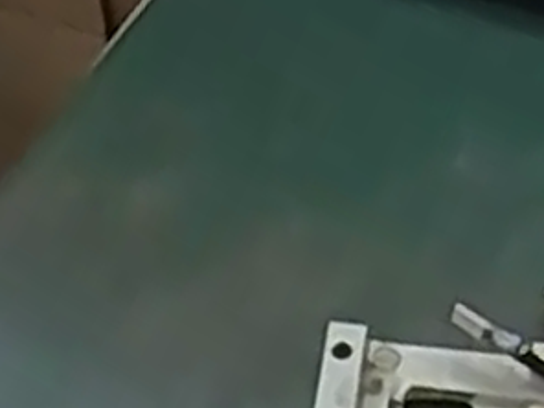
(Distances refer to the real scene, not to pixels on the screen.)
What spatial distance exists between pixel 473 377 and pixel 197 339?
8.3 cm

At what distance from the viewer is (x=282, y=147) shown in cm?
45.3

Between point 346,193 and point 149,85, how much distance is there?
8.6cm

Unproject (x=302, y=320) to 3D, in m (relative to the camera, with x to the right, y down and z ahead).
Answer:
(0.009, 0.035, 0.403)

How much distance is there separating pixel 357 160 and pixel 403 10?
3.26 inches

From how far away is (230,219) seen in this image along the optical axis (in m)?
0.43

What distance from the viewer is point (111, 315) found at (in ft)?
1.35

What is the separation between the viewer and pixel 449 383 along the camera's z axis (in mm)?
384

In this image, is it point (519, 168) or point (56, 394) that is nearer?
point (56, 394)

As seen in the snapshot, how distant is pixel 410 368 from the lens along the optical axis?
0.39 metres

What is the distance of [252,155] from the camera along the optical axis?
17.71 inches

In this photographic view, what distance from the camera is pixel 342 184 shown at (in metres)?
0.44

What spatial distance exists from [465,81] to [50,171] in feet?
0.49

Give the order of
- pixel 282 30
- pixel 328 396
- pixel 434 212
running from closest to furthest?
1. pixel 328 396
2. pixel 434 212
3. pixel 282 30

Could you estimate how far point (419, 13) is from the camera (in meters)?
0.50

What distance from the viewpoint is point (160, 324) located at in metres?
0.41

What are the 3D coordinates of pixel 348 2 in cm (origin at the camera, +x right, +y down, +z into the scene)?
(2.9, -7.6, 50.4)

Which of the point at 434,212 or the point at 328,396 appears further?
the point at 434,212

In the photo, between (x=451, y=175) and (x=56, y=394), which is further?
(x=451, y=175)

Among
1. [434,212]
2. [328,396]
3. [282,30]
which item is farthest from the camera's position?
[282,30]

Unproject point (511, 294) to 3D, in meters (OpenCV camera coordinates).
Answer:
(0.073, 0.028, 0.407)

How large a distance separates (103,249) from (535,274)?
13.6 centimetres
